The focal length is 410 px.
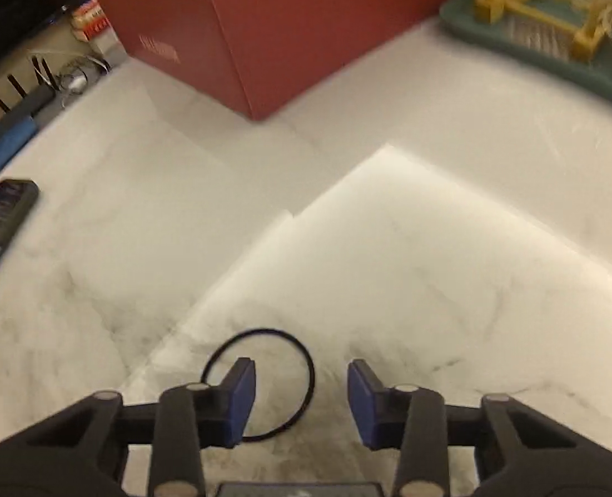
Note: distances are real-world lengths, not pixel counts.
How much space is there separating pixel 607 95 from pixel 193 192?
0.316 meters

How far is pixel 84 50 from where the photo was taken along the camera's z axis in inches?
54.16

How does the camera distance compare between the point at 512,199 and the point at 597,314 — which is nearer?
the point at 597,314

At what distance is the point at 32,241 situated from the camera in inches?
11.06

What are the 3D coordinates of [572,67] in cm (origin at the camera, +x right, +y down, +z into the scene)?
(20.5, -14.5, 25.1)

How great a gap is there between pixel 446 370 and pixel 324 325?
6.1 cm

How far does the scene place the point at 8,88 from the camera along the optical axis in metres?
1.214

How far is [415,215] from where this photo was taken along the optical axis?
22.2 cm

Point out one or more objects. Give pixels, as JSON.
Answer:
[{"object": "black hair band", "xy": [292, 341]}]

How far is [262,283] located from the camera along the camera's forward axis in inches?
8.49

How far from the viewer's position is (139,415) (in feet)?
0.283

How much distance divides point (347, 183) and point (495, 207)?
8.8 cm

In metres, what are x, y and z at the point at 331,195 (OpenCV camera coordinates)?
(0.015, -0.031, 0.240)

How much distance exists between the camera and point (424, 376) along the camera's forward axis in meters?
0.172

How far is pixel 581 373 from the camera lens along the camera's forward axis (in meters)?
0.155

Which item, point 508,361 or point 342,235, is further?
point 342,235

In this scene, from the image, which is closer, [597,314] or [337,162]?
[597,314]

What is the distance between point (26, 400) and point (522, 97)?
396 millimetres
